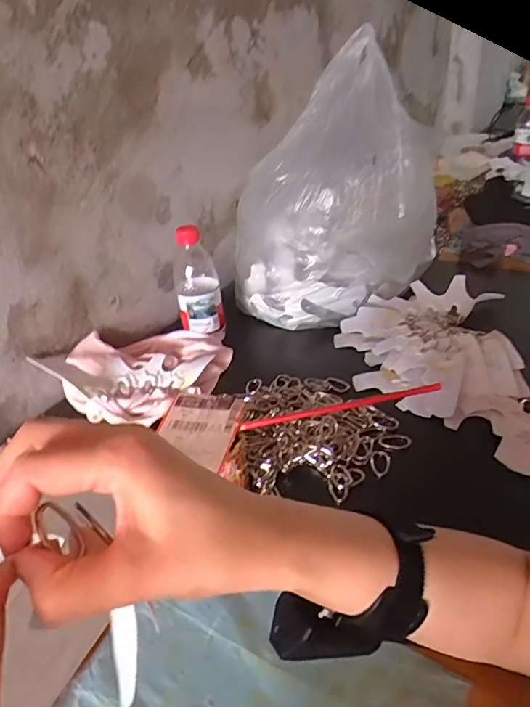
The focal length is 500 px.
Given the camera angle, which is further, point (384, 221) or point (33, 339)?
point (384, 221)

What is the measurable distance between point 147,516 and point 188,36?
0.681 metres

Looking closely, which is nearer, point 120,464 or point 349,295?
point 120,464

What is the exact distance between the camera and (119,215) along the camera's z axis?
0.664 m

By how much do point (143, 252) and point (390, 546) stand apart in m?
0.573

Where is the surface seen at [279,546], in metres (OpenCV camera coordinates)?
(0.007, 0.088, 0.224)

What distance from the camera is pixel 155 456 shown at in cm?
21.0

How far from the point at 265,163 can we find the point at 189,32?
0.199m

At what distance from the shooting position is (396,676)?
1.153ft

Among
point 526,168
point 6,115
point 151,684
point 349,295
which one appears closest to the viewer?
point 151,684

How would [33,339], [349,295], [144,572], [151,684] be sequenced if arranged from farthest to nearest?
[349,295]
[33,339]
[151,684]
[144,572]

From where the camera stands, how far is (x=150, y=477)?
0.669 ft

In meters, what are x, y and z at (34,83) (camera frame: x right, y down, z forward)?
(-0.247, -0.290, 0.532)

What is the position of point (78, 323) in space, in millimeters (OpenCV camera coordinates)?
(-249, -40, 661)

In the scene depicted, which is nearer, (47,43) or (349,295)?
(47,43)

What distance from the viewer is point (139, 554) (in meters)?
0.197

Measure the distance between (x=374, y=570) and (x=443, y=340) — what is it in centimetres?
44.8

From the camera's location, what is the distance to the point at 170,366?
667 millimetres

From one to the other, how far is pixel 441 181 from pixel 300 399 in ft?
2.451

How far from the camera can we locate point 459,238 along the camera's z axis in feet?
3.357

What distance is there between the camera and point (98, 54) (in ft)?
1.906

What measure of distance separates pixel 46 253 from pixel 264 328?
33.9 centimetres

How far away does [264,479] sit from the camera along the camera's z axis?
509mm
